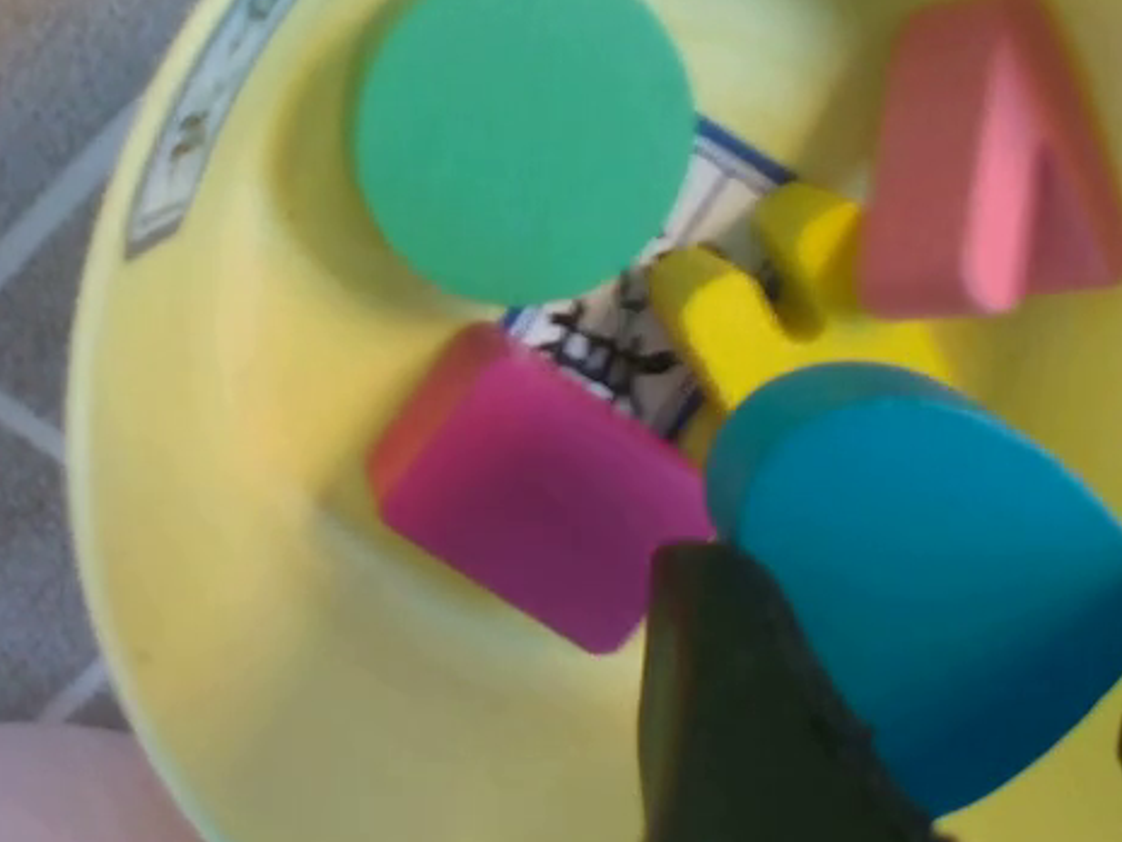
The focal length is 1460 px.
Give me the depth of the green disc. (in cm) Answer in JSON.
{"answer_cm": 13.9}

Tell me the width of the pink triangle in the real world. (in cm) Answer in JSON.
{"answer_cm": 2.2}

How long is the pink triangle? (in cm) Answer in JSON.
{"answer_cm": 3.2}

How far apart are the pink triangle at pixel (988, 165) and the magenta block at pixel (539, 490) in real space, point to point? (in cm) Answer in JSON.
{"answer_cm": 5.3}

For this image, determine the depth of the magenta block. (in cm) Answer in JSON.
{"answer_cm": 15.1}

